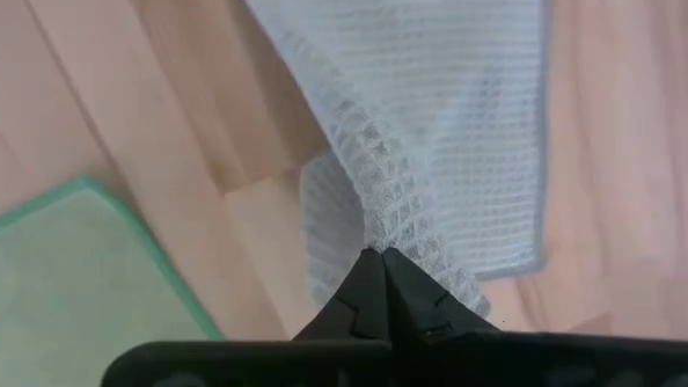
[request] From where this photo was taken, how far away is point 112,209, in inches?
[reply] ~7.9 in
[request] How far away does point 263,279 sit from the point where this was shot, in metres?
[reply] ~0.226 m
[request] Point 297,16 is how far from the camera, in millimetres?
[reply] ~199 mm
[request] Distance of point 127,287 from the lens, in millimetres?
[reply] ~211 mm
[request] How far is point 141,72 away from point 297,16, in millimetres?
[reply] ~86 mm
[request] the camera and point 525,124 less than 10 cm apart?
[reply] no
